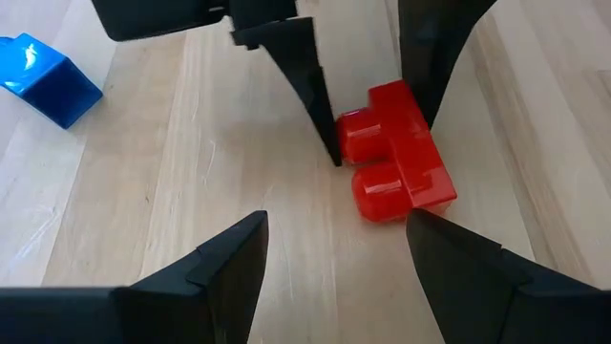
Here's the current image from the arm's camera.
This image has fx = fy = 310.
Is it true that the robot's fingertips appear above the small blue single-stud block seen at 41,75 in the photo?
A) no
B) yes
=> A
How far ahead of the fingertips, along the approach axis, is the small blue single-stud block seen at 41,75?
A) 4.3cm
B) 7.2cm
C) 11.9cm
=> B
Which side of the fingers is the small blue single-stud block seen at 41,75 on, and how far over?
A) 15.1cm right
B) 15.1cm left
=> B
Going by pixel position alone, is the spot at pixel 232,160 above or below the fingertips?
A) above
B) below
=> A
